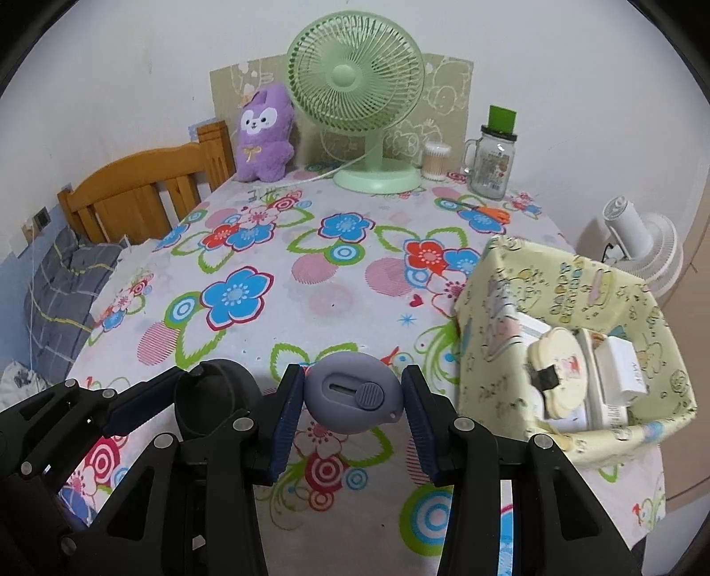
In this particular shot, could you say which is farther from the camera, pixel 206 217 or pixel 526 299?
pixel 206 217

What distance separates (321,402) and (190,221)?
1.488ft

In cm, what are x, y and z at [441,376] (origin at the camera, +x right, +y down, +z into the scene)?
(7.3, 6.0, 21.2)

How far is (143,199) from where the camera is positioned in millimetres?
626

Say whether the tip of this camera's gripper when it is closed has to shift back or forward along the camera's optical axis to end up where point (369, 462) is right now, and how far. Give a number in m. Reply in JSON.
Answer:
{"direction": "forward", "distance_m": 0.037}

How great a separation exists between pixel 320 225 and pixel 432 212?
0.581 feet

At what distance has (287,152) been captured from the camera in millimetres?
487

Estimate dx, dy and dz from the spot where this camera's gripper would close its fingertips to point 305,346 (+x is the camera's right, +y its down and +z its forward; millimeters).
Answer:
(-43, 1, 107)

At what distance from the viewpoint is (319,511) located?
0.141 metres

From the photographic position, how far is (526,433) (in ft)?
0.282

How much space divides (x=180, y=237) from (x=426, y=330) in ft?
1.315

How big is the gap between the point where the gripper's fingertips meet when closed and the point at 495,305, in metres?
0.092

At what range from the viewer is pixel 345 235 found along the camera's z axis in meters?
0.357

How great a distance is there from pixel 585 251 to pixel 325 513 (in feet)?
3.126

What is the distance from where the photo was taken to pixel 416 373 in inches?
4.30

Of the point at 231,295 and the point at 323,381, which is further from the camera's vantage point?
the point at 231,295

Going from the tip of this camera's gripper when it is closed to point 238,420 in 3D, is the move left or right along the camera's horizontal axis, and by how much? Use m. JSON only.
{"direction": "left", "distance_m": 0.038}

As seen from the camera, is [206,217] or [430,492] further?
[206,217]

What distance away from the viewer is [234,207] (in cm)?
43.7

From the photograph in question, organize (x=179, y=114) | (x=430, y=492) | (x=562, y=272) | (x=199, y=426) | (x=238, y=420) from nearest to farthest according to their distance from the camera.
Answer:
(x=238, y=420)
(x=199, y=426)
(x=430, y=492)
(x=562, y=272)
(x=179, y=114)

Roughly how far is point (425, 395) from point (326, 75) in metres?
0.406

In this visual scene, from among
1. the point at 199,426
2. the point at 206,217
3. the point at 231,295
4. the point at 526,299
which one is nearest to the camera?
the point at 199,426

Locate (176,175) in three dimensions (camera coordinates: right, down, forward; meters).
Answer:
(-0.480, -0.351, 0.573)

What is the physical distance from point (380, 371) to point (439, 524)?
126 millimetres

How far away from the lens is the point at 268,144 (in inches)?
18.25

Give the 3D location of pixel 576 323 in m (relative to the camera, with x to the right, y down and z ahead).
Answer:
(0.218, 0.019, 0.201)

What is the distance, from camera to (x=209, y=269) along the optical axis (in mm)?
316
